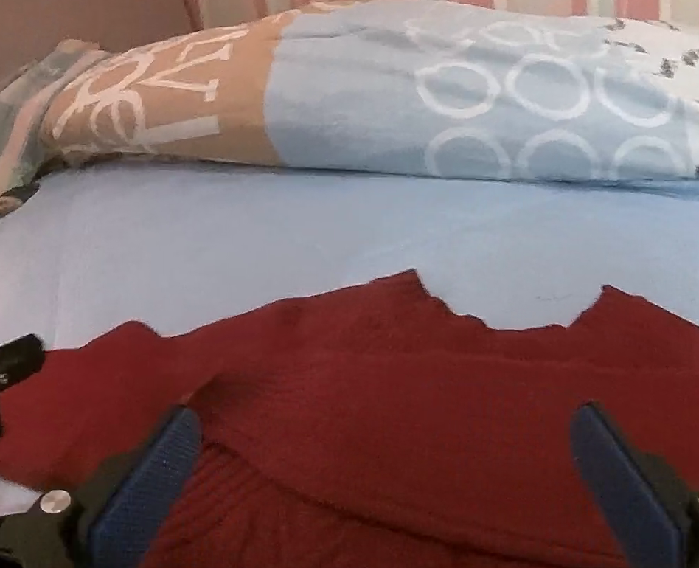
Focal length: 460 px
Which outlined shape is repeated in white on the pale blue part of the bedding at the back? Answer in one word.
Circles
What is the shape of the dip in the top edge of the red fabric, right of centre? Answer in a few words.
A wide, shallow scoop
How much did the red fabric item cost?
The photo can't tell us what it cost.
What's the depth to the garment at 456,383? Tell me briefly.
Close to 246 mm.
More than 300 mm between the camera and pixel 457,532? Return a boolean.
false
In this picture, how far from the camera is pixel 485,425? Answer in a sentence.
It's roughly 220 mm from the lens.
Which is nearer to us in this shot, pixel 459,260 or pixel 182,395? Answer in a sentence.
Pixel 182,395 is nearer the lens.
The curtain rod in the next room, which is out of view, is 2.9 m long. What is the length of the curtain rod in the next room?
The curtain rod in the next room is 2.9 m long.
